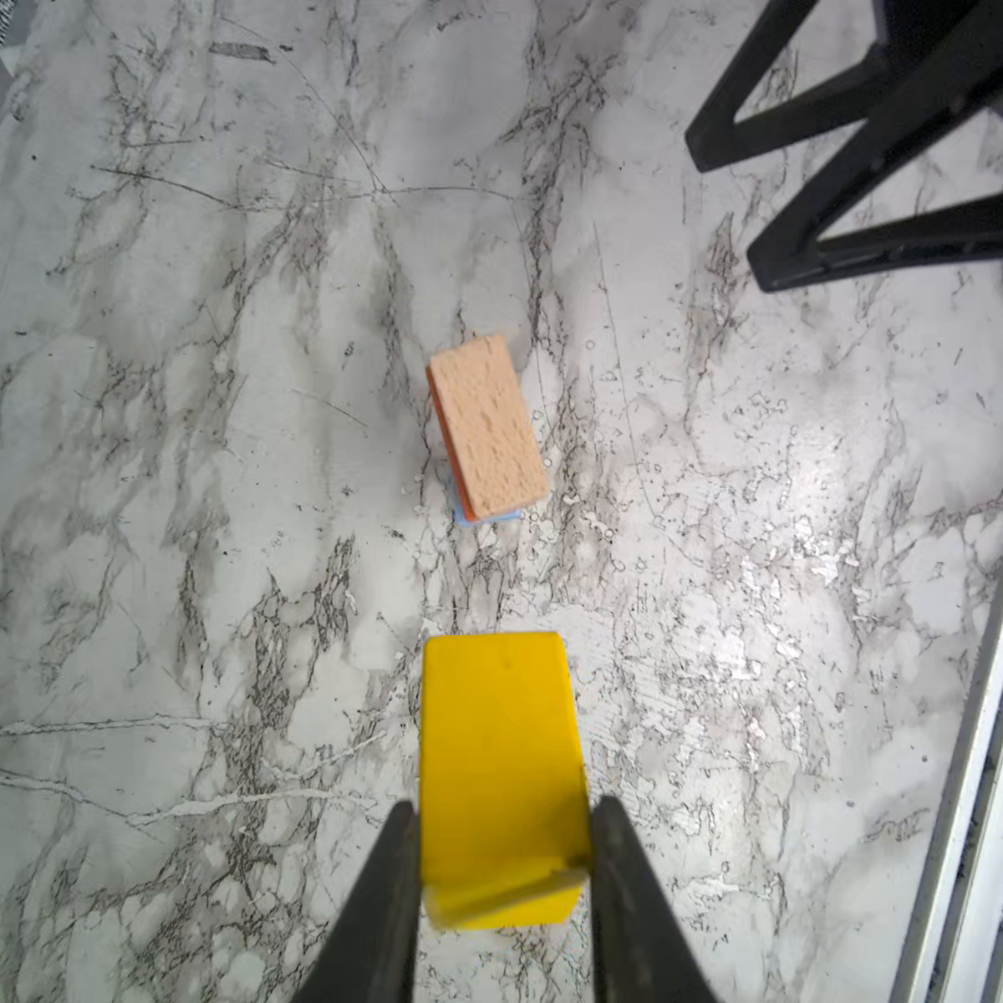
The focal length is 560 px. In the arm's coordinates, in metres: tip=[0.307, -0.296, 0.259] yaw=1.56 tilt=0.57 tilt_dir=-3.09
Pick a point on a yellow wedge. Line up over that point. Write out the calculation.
Yellow wedge: pixel (496, 738)
Spot straight below the gripper: (487, 839)
Gap right in the picture: about 0.001 m
Gap up in the picture: about 0.013 m
Picture right, in the arm's axes = (cos(yaw), sin(yaw)) = (cos(1.56), sin(1.56)) = (0.011, 1.000)
Picture up, in the arm's axes = (-sin(yaw), cos(yaw)) = (-1.000, 0.011)
Move = gap right * picture right + gap up * picture up = 0.001 * (0.011, 1.000) + 0.013 * (-1.000, 0.011) = (-0.013, 0.001) m
Target = tip + move = (0.307, -0.296) + (-0.013, 0.001) = (0.294, -0.295) m
Length of the move = sqrt((-0.013)^2 + 0.001^2) = 0.013 m
Lined up before moving (within 0.02 m)? 0.013 < 0.02, so yes
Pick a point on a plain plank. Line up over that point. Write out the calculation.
Plain plank: pixel (487, 425)
Spot straight below the gripper: (487, 839)
Gap right in the picture: about -0.003 m
Gap up in the picture: about 0.092 m
Picture right, in the arm's axes = (cos(yaw), sin(yaw)) = (cos(1.56), sin(1.56)) = (0.011, 1.000)
Picture up, in the arm's axes = (-sin(yaw), cos(yaw)) = (-1.000, 0.011)
Move = gap right * picture right + gap up * picture up = -0.003 * (0.011, 1.000) + 0.092 * (-1.000, 0.011) = (-0.092, -0.002) m
Target = tip + move = (0.307, -0.296) + (-0.092, -0.002) = (0.215, -0.298) m
Length of the move = sqrt((-0.092)^2 + (-0.002)^2) = 0.092 m
Lined up before moving (within 0.02 m)? 0.092 >= 0.02, so no
